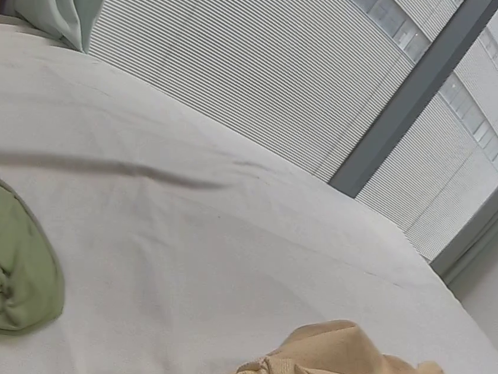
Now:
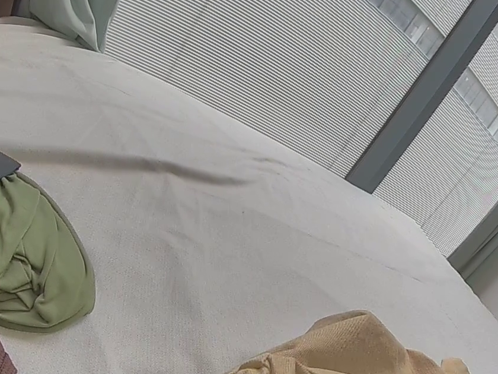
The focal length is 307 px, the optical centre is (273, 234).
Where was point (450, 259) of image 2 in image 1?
[433, 263]
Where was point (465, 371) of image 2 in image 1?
[441, 373]
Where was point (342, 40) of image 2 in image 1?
[328, 45]
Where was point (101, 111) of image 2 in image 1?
[81, 113]
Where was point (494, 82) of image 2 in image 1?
[480, 88]
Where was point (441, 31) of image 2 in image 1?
[429, 37]
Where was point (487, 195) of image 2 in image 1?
[470, 200]
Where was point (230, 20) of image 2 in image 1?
[216, 22]
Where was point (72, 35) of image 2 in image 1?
[57, 34]
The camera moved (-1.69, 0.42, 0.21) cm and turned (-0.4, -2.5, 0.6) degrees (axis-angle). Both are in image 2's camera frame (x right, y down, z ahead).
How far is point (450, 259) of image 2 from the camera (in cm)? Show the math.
In image 1: (433, 263)
Lens distortion: too large to triangulate
Estimated depth ~ 186.0 cm
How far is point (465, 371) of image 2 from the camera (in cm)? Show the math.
In image 1: (441, 373)
Lens distortion: too large to triangulate
Estimated depth ~ 33.0 cm
